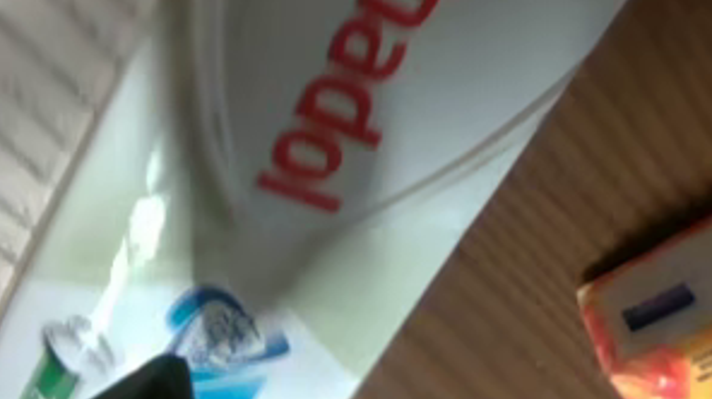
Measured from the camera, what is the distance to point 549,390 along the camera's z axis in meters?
0.159

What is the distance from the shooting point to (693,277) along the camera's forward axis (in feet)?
0.414

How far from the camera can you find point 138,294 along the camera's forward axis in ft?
0.422

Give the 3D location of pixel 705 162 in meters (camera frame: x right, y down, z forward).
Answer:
(0.062, -0.006, 0.131)

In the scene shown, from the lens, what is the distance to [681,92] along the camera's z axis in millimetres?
123

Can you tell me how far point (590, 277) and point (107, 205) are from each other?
3.32 inches

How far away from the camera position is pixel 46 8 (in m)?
0.111

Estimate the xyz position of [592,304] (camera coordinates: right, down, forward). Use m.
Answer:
(0.042, 0.018, 0.134)

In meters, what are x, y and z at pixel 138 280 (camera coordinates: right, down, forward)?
(-0.033, 0.012, 0.127)

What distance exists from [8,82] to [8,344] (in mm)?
48

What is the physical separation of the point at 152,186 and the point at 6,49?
2.7cm

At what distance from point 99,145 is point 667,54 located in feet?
0.289

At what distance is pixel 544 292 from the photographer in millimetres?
145

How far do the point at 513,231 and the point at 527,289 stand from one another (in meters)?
0.014

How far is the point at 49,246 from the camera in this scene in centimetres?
13.1

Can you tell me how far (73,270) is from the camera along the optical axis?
0.131m

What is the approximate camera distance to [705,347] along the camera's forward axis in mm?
119
